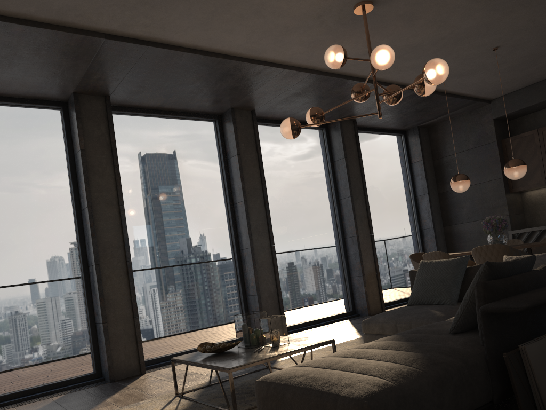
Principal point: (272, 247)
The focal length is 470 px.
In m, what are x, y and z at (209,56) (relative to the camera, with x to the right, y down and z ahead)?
(-0.61, -1.84, 4.53)

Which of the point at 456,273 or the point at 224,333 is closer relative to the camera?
the point at 456,273

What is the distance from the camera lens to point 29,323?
4.67 metres

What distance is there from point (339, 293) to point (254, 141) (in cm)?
261

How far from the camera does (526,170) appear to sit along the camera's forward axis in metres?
5.30

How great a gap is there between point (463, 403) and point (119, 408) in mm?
2553

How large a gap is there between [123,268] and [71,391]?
1.31 meters

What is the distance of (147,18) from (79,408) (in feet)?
10.6

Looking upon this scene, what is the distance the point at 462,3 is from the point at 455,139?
4.02 meters

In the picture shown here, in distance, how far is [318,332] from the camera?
6.08m

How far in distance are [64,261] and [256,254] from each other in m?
2.25

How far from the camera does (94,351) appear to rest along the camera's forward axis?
16.2ft

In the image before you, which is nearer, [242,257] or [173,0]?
[173,0]

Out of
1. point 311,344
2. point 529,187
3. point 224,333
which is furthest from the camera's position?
point 529,187

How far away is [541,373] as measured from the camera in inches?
90.7

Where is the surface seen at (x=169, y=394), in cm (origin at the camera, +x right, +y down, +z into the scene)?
(-84, 118, 382)

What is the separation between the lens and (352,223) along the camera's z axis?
7106 millimetres

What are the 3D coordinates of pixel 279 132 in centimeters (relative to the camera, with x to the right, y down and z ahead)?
(9, -167, 681)

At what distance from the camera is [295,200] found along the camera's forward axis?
269 inches

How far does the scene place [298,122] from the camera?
4127 mm

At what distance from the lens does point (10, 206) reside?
4.69 m

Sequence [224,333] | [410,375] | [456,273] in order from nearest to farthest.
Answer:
[410,375], [456,273], [224,333]

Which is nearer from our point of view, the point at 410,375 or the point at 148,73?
the point at 410,375
